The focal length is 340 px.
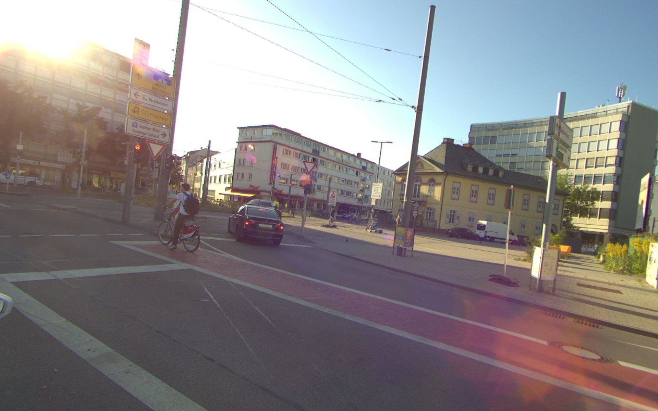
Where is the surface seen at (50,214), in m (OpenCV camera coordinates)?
(-10.99, -0.01, 13.29)

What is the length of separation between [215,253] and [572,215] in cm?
6901

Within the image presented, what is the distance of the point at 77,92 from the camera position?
46298 millimetres

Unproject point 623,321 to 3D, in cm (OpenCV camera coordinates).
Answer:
(663, 233, 766)

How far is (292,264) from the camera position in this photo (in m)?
9.62

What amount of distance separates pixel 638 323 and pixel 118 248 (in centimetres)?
1221

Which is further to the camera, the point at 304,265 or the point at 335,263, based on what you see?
the point at 335,263

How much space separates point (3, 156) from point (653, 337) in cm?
5670

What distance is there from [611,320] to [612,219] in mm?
73462

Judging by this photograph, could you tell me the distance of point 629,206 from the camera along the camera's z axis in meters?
64.7

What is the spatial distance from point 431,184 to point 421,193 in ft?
7.24

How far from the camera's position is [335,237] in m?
21.8

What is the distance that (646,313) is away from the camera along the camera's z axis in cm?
875

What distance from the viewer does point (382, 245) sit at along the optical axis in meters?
20.6

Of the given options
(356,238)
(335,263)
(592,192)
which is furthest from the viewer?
(592,192)

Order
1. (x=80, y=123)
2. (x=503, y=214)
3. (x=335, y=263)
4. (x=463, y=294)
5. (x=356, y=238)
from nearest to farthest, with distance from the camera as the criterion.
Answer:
(x=463, y=294)
(x=335, y=263)
(x=356, y=238)
(x=80, y=123)
(x=503, y=214)

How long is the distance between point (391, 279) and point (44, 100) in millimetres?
48778

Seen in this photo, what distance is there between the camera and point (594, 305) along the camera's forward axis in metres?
9.03

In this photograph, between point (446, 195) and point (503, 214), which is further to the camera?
point (503, 214)

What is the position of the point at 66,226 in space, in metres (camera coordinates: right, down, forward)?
(-8.28, 0.37, 10.63)

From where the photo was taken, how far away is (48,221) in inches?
446

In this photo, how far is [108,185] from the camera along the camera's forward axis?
166 ft

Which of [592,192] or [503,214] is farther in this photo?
[592,192]
